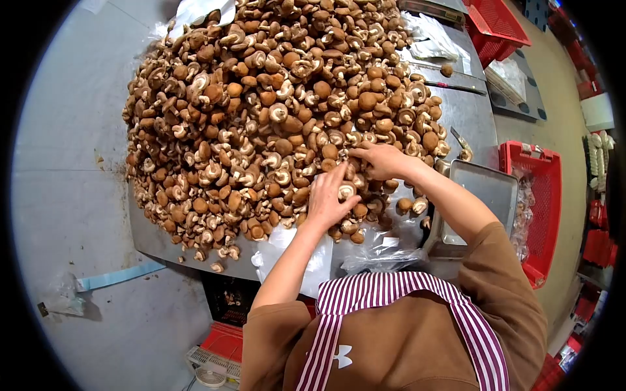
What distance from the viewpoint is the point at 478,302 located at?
201 millimetres

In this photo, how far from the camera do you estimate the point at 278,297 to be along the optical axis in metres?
0.35

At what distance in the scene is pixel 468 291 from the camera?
0.778 ft

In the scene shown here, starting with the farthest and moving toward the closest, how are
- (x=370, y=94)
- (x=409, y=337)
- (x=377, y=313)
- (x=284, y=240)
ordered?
(x=284, y=240), (x=370, y=94), (x=377, y=313), (x=409, y=337)

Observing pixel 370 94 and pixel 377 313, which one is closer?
pixel 377 313

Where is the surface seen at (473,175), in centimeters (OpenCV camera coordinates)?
(45.5, -5.7, 45.5)

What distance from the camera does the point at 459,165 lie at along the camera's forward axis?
1.612 ft

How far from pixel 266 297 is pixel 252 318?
0.05 m

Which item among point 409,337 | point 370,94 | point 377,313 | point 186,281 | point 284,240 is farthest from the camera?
point 186,281

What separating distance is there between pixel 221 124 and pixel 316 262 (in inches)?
19.47

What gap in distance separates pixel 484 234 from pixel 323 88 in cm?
53.5

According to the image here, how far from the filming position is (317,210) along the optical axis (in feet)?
1.49

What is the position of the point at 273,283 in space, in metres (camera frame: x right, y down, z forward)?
(-0.091, 0.179, 0.373)

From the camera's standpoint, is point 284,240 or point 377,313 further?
point 284,240

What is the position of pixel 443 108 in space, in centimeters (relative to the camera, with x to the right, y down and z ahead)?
(44.0, -30.4, 54.9)

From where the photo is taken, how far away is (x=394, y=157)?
40.3 cm

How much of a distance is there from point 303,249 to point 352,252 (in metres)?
0.25

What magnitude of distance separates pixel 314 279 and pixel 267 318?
0.931 ft

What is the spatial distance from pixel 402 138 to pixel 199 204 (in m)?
0.65

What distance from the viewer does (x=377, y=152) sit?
42.9 cm

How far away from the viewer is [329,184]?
465mm

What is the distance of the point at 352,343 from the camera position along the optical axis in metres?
0.21
